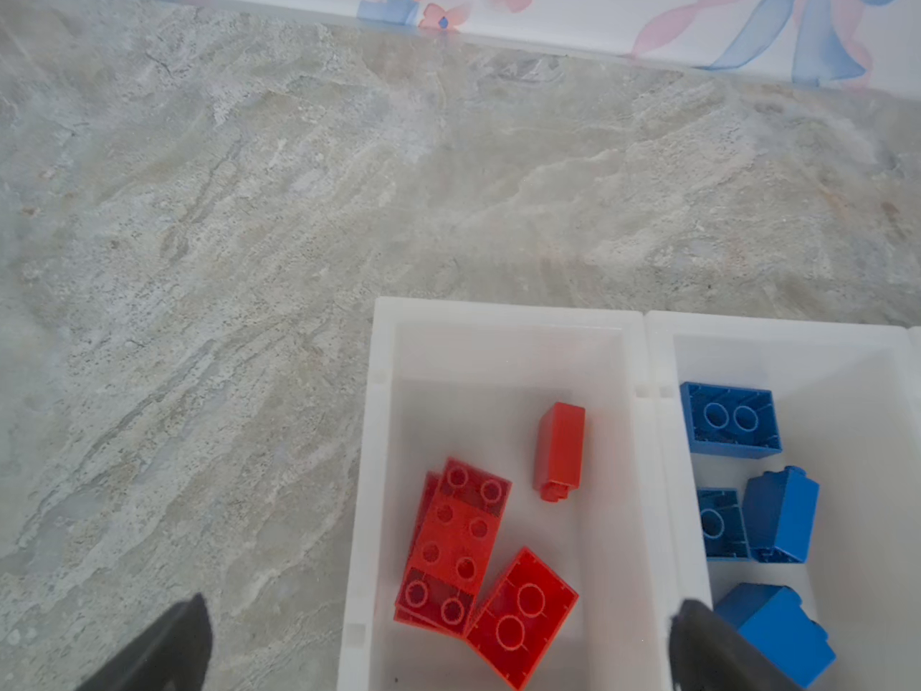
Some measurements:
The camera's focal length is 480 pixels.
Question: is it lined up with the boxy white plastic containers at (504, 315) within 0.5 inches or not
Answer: no

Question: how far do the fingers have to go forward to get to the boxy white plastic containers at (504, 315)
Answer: 5.3 inches

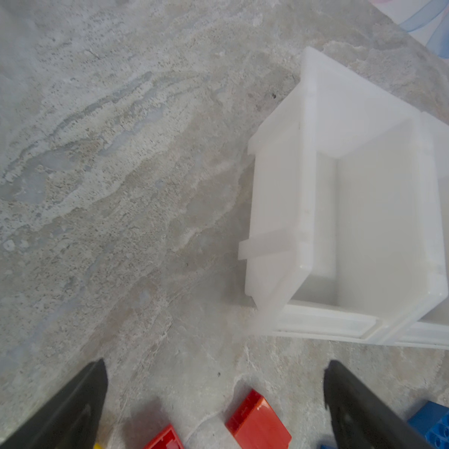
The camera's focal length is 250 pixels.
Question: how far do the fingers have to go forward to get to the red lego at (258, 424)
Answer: 1.6 inches

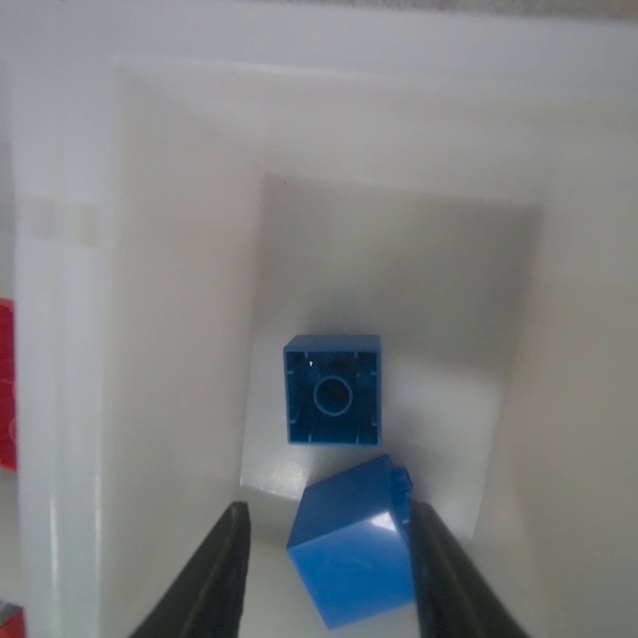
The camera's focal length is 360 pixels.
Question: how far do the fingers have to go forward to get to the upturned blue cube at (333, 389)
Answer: 1.4 inches

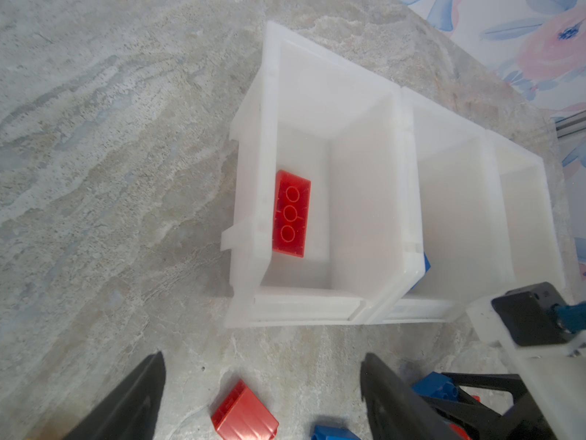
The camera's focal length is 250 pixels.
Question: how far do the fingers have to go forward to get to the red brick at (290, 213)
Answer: 5.1 inches

